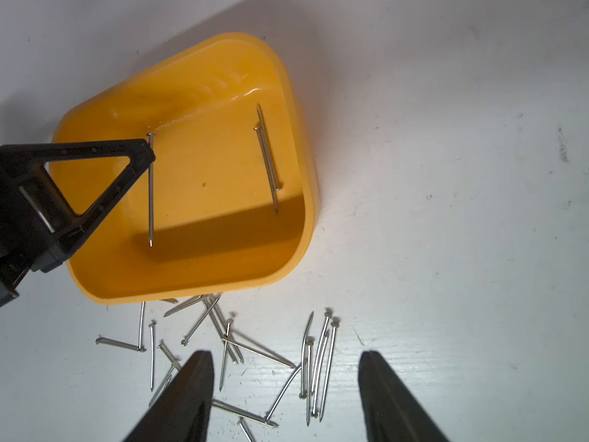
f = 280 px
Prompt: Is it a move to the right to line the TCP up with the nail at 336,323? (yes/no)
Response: Yes

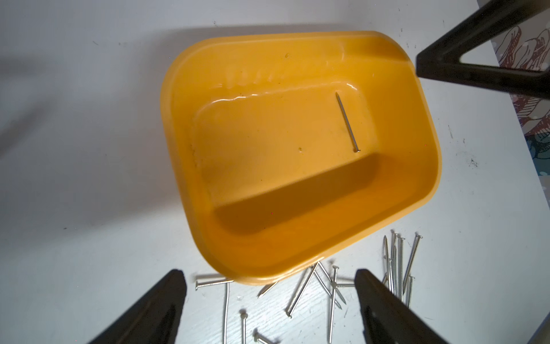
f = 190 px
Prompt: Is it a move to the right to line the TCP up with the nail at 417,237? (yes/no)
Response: Yes

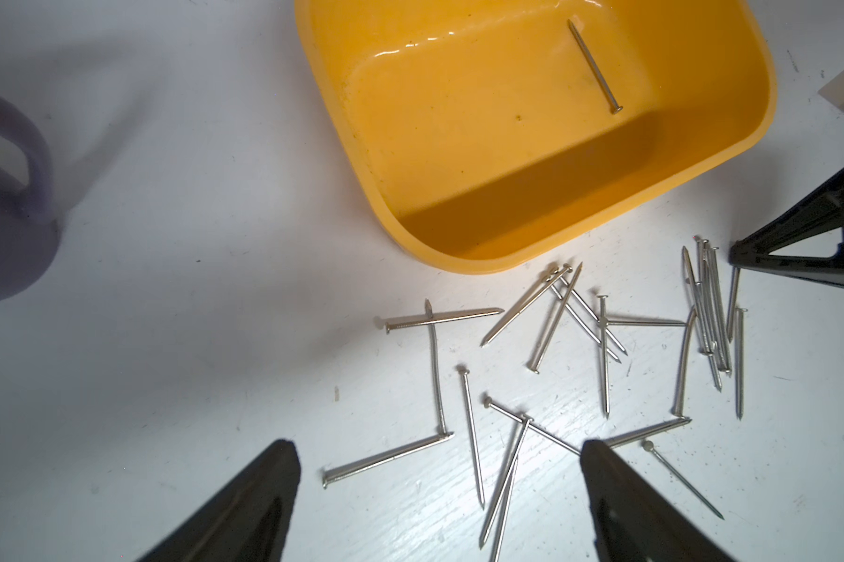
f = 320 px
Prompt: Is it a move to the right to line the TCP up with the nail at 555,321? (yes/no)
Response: Yes

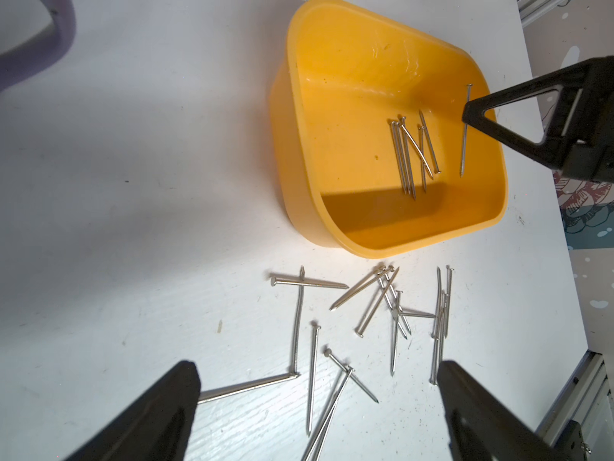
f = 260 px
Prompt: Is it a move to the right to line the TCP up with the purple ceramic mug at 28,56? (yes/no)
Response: No

